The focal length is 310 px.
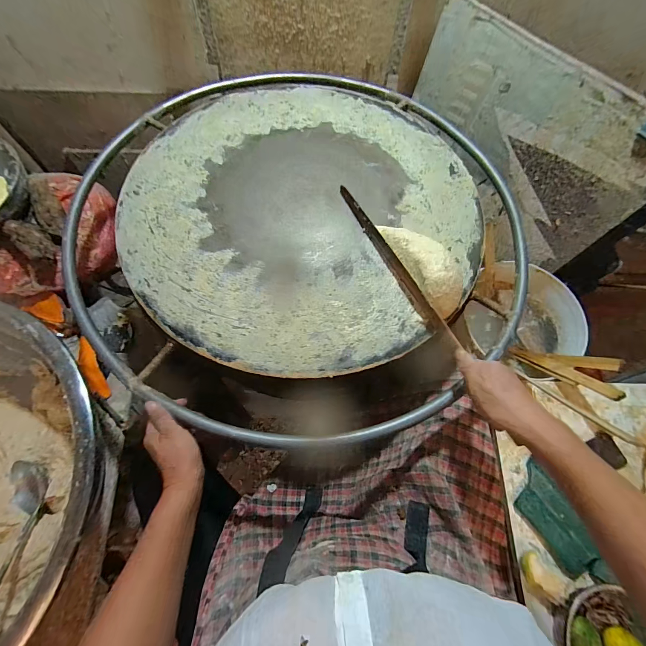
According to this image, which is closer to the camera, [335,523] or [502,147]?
[335,523]

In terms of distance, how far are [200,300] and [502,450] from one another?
2.001 ft

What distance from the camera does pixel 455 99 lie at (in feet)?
2.651

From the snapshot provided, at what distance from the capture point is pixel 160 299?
1.578 ft

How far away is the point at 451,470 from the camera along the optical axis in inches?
19.36

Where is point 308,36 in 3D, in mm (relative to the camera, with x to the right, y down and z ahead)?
(-35, -702, 767)

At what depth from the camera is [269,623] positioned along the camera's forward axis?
22.9 cm

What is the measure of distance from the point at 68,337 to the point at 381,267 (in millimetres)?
672

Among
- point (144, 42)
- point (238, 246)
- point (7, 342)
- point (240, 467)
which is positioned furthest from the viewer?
point (240, 467)

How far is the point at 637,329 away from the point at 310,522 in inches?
65.40

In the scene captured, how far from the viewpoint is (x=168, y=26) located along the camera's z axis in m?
0.714

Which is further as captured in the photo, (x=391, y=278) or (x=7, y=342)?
(x=7, y=342)

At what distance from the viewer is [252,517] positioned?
1.738ft

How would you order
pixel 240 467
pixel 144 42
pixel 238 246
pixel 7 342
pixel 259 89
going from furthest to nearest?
pixel 240 467
pixel 144 42
pixel 259 89
pixel 7 342
pixel 238 246

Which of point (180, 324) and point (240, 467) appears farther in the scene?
point (240, 467)

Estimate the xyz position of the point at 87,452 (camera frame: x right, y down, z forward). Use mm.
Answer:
(-328, 181, 437)

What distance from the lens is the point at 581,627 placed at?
468 mm

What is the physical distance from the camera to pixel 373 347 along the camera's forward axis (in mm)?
464

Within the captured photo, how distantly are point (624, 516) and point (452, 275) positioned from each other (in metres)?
0.307

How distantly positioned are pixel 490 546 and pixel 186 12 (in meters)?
1.195

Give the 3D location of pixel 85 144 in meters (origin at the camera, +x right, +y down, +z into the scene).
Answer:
(-0.767, -0.574, 1.007)

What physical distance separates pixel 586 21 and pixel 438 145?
589 millimetres

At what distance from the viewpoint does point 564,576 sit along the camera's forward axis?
0.509 meters
